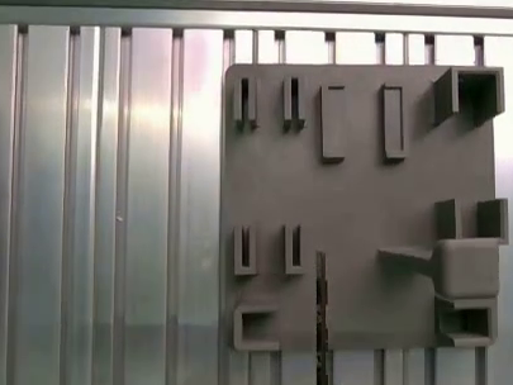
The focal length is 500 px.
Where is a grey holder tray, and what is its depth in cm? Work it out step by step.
Pixel: (361, 165)
Endpoints: (222, 208), (506, 208)
Size in pixels = 506 - 222 = 284 px
Physical size: about 20.4 cm
Distance = focal length * physical size / size in pixels = 500 * 20.4 / 284 = 35.9 cm
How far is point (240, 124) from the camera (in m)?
0.381
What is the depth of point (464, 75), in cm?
35.5
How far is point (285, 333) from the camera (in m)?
0.377
